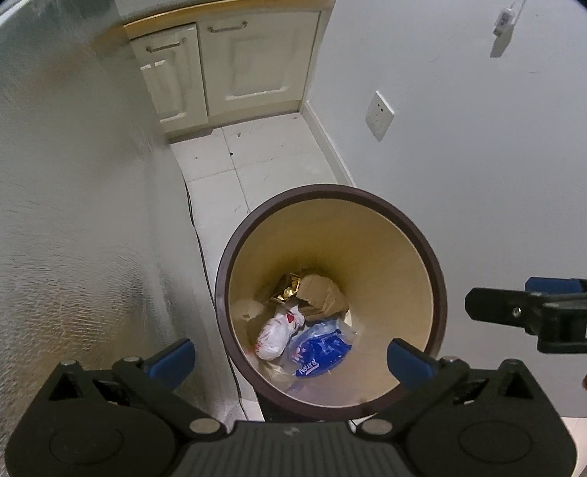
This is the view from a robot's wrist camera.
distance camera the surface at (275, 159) about 97.2cm
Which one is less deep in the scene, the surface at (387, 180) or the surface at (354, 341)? the surface at (354, 341)
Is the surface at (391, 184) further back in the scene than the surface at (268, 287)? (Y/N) Y
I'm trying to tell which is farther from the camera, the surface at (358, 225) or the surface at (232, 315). the surface at (358, 225)
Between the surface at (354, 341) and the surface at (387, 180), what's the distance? about 42.9cm
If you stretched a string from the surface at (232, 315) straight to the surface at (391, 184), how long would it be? about 57.3cm
